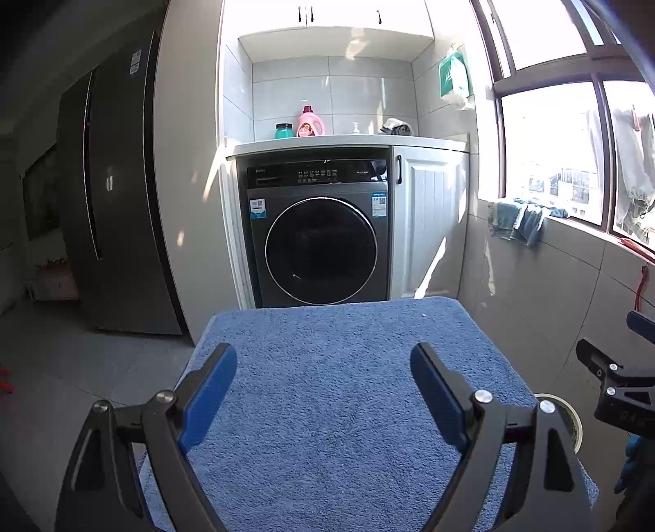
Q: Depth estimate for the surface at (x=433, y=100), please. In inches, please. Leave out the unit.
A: 44.8
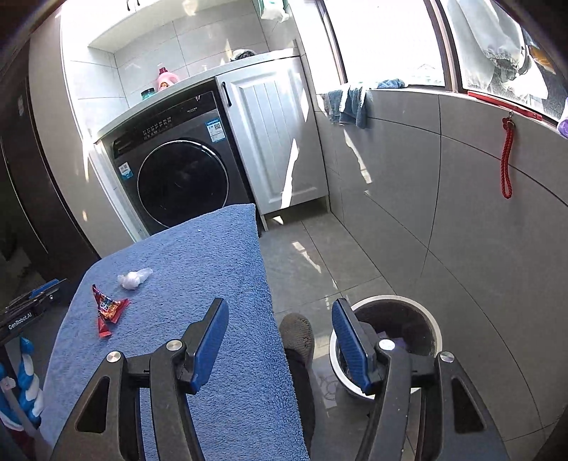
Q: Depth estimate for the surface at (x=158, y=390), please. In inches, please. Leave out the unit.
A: 1.9
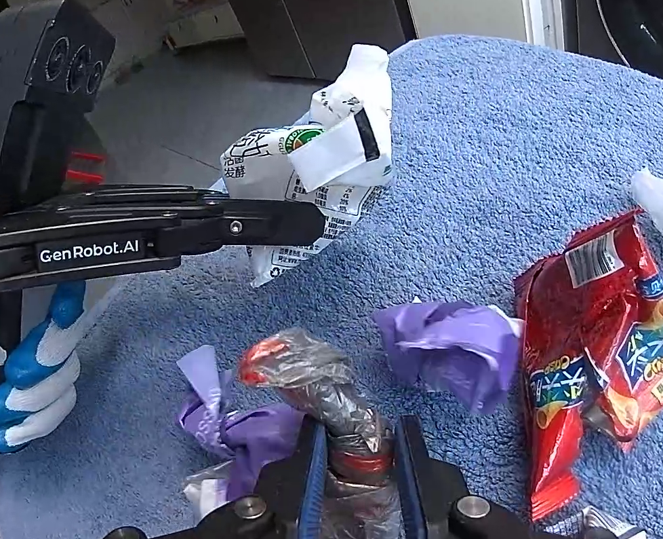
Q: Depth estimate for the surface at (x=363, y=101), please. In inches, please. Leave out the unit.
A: 4.5
